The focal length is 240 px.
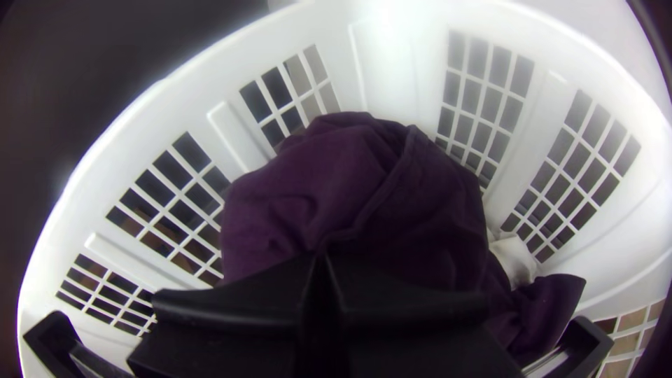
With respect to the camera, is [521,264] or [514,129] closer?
[514,129]

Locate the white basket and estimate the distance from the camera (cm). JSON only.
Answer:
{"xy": [393, 63], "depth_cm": 21.7}

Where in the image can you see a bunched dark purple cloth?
(336,182)

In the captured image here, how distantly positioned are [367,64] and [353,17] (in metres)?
0.055

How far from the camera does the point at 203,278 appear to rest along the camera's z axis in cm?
24.6

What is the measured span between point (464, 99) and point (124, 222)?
33.8 centimetres

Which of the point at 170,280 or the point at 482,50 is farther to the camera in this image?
the point at 170,280

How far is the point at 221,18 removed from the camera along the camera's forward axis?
19.75 inches

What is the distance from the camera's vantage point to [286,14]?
0.163 meters

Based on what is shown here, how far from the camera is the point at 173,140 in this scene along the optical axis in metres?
0.163

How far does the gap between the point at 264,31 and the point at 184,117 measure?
95mm

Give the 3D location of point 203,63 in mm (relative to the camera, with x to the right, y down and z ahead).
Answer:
(-86, -97, 147)

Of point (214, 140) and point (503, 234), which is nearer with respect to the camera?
point (214, 140)

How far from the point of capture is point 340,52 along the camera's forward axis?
212mm

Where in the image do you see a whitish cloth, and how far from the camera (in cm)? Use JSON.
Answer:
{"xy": [514, 260], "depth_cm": 20.5}

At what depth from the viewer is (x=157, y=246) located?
7.76 inches

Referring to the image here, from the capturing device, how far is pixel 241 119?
0.634 feet

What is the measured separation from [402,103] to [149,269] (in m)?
0.326

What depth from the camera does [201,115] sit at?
0.168 m

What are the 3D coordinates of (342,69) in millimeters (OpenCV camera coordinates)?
(24, -127, 224)
